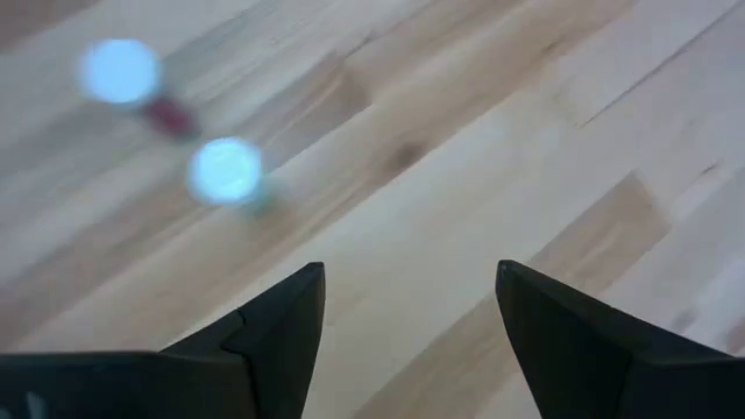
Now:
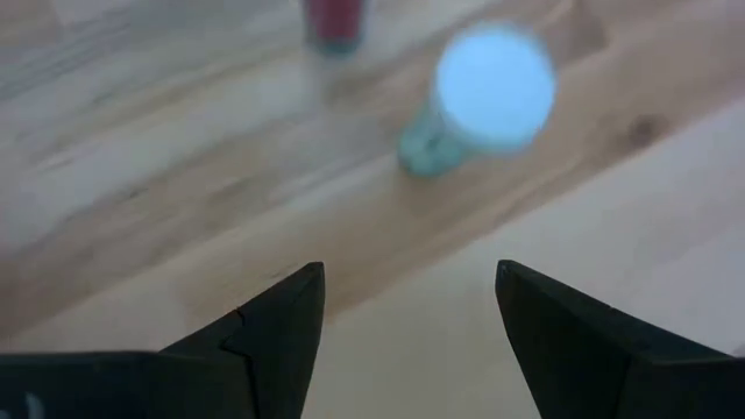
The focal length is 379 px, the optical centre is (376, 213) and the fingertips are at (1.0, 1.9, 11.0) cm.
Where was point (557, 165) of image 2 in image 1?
[347, 189]
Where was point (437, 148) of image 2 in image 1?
[260, 195]
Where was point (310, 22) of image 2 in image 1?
[158, 125]
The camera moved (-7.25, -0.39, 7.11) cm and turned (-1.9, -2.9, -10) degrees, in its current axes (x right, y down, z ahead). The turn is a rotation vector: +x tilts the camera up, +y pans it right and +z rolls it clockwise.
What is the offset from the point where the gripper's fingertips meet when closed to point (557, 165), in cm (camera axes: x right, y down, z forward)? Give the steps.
Match in image 1: (347, 189)
Lens distortion: small
Corrected for the turn = (347, 189) rotated by (1.9, 2.9, 10) degrees = (372, 173)
Parallax in x = 372 − 557 = -185 px
Pixels from centre = 372 − 376 = -4 px
Depth = (focal length × move right − pixels from centre × move ahead) / parallax = (379 × (-7.25) − (-4) × 7.11) / (-185) = (-2747.75 − (-28.44)) / (-185) = -2719.31 / (-185) = 14.7 cm
Right of the camera = (x − centre x) × depth / focal length = (557 − 376) × 14.7 / 379 = 7.0 cm
Down from the camera = (y − centre y) × depth / focal length = (165 − 213) × 14.7 / 379 = -1.9 cm
From the fingertips = (right, down, depth) − fingertips = (7.0, -1.9, 14.7) − (1.0, 1.9, 11.0) = (6.0, -3.8, 3.7) cm
Is that point where the fingertips would close? no
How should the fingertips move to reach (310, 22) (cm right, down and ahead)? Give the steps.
Match in image 1: (158, 125)
Lens distortion: small
Corrected for the turn = (158, 125) rotated by (1.9, 2.9, 10) degrees = (200, 80)
Parallax in x = 200 − 310 = -110 px
Pixels from centre = 200 − 376 = -176 px
Depth = (focal length × move right − pixels from centre × move ahead) / parallax = (379 × (-7.25) − (-176) × 7.11) / (-110) = (-2747.75 − (-1251.36)) / (-110) = -1496.39 / (-110) = 13.6 cm
Right of the camera = (x − centre x) × depth / focal length = (310 − 376) × 13.6 / 379 = -2.4 cm
Down from the camera = (y − centre y) × depth / focal length = (22 − 213) × 13.6 / 379 = -6.9 cm
From the fingertips = (right, down, depth) − fingertips = (-2.4, -6.9, 13.6) − (1.0, 1.9, 11.0) = (-3.4, -8.8, 2.6) cm
Is that point where the fingertips would close? no
